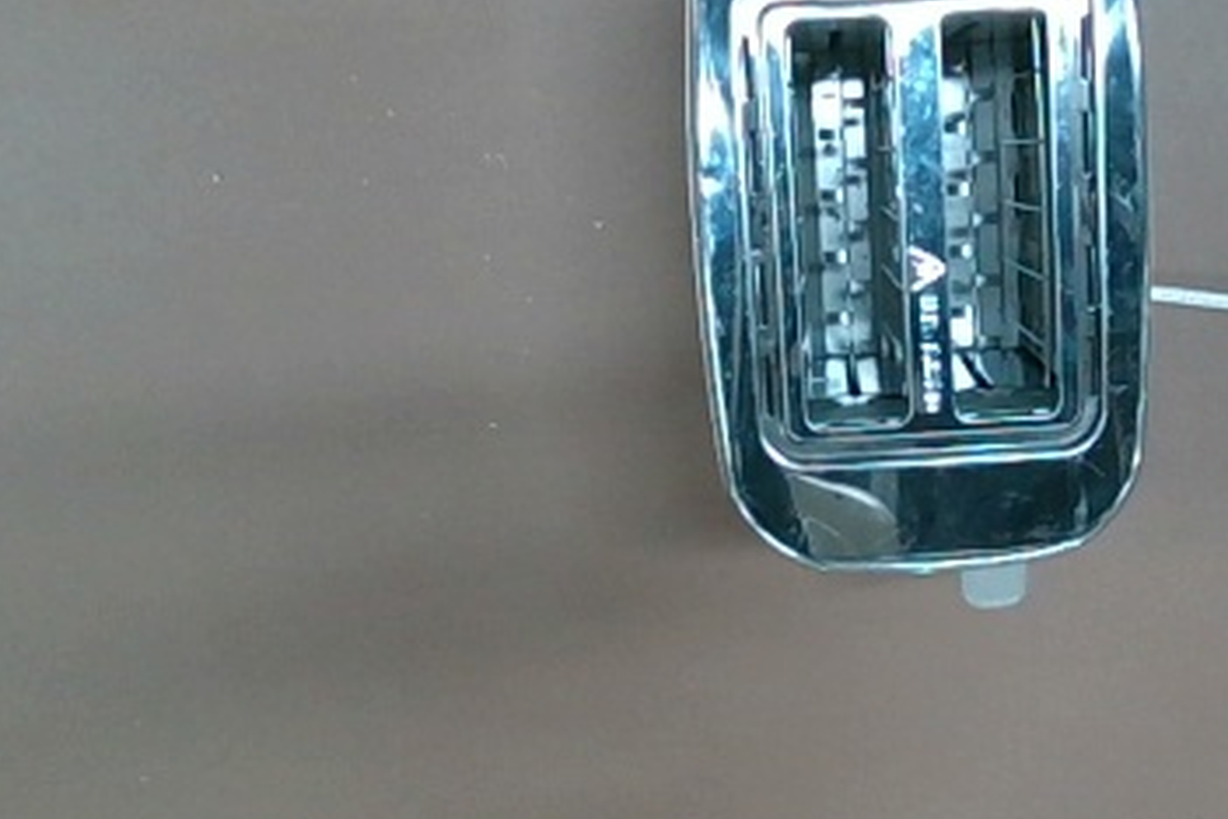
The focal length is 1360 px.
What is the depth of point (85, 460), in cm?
65.4
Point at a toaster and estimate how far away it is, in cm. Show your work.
Position in the image: (911, 208)
Edge pixels: (696, 212), (1147, 199)
Span in the image = sqrt((1147 - 696)^2 + (212 - 199)^2) = 451 px
Actual span: about 15.5 cm
Depth = focal length * actual span / span in the image = 1360 * 15.5 / 451 = 46.7 cm
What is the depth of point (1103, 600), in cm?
66.9
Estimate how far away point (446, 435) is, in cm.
65.3
